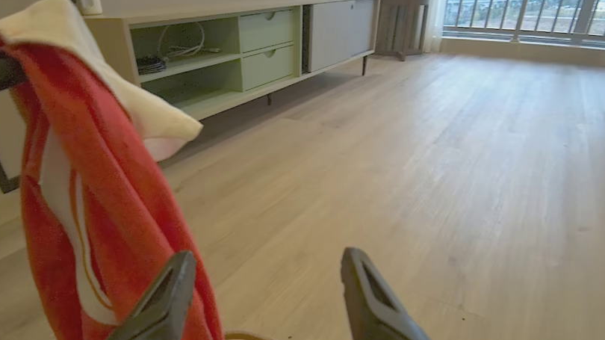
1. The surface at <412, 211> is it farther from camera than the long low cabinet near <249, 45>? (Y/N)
N
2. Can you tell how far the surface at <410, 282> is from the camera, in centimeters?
85.2 cm
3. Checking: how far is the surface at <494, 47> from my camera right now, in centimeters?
354.8 cm
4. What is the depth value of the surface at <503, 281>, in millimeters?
865 mm
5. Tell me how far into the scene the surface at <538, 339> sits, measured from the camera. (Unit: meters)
0.719 m
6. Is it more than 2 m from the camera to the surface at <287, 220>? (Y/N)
N
